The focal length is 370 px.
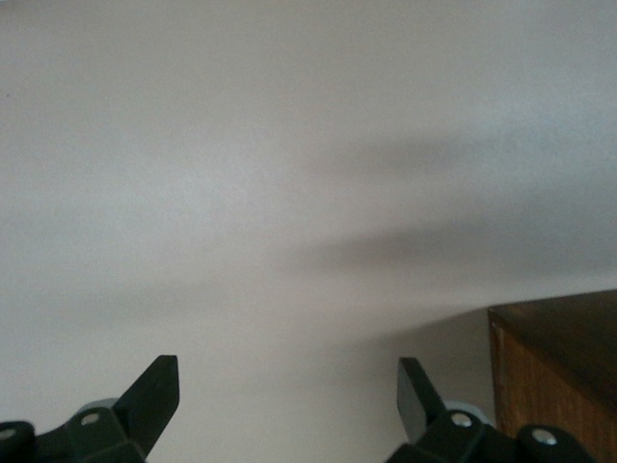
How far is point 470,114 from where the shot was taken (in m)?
0.350

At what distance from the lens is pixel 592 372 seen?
0.249 metres

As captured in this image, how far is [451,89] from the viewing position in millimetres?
348

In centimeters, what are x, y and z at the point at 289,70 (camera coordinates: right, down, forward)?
(-2.1, -15.5, 35.0)

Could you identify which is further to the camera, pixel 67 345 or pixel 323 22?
pixel 67 345

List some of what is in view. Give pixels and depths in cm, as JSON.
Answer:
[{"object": "box", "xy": [564, 357], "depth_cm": 27.1}]

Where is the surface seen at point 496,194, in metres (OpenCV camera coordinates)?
(0.179, -0.040, 0.360)

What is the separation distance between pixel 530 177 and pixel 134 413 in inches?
14.81

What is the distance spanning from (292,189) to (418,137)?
13.1 centimetres

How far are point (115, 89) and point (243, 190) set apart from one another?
0.157 meters

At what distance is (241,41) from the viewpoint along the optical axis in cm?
34.8

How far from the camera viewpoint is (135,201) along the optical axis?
14.70 inches

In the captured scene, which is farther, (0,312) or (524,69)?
(0,312)

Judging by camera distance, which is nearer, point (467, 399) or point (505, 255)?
point (505, 255)

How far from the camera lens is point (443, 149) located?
0.356 m

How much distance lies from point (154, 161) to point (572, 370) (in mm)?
389

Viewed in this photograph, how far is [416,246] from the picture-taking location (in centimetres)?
37.1

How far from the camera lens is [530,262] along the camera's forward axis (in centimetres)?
36.9
